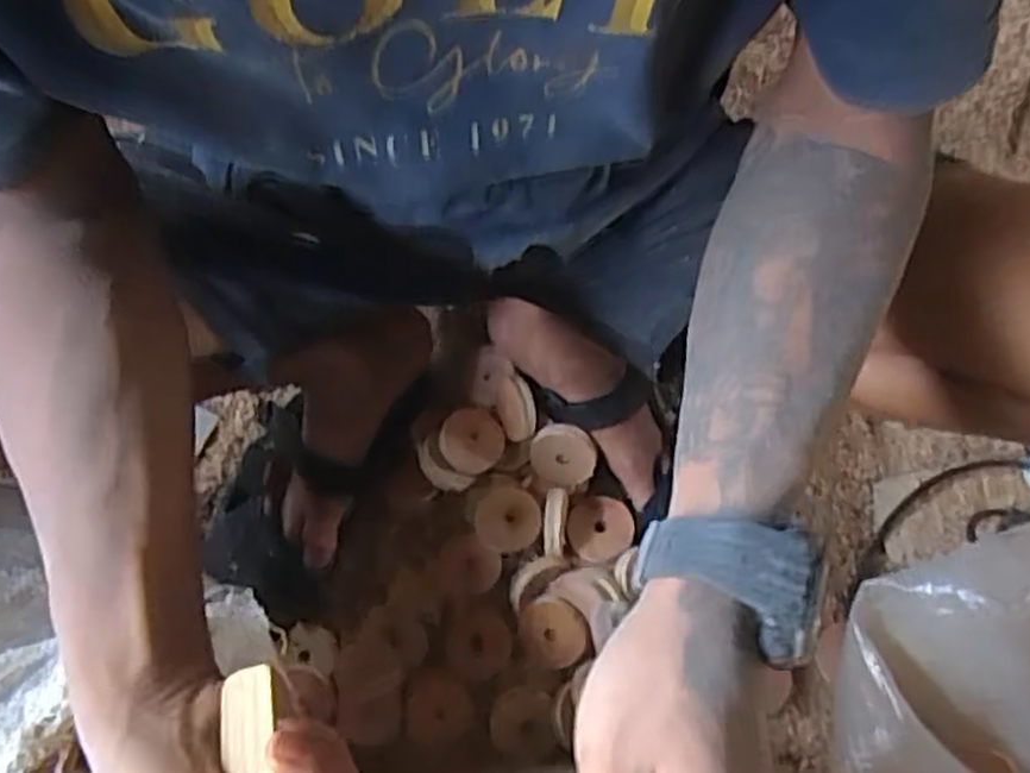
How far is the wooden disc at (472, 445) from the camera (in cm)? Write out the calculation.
Edge pixels: (472, 406), (472, 476)
True size ≈ 5.5 cm
Size in the image = 476 − 406 = 70 px
Focal length ≈ 870 px
Distance from the camera = focal length × true size / size in the image = 870 × 5.5 / 70 = 68.4 cm
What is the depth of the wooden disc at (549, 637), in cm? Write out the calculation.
Edge pixels: (552, 596), (552, 670)
True size ≈ 5.4 cm
Size in the image = 670 − 596 = 74 px
Distance from the camera = focal length × true size / size in the image = 870 × 5.4 / 74 = 63.5 cm
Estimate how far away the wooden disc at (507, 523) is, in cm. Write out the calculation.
Edge pixels: (506, 483), (506, 554)
True size ≈ 5.5 cm
Size in the image = 554 − 483 = 71 px
Distance from the camera = focal length × true size / size in the image = 870 × 5.5 / 71 = 67.4 cm
